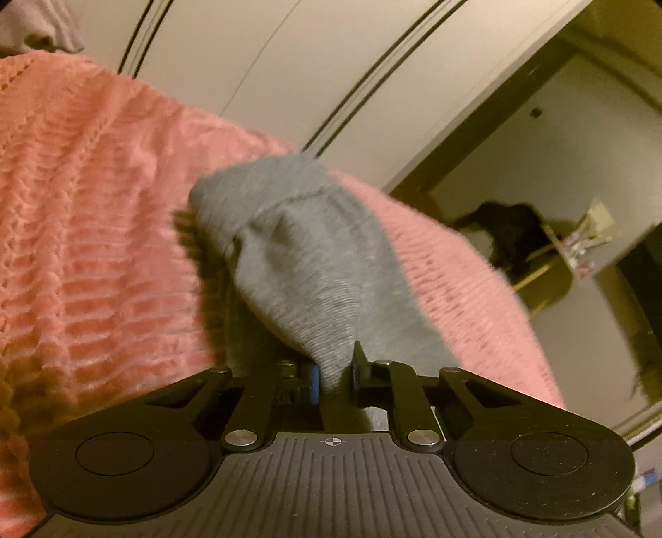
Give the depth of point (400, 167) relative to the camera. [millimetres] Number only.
1409
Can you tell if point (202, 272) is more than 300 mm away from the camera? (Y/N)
N
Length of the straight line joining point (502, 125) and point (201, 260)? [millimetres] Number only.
2827
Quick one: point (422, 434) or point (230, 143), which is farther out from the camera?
point (230, 143)
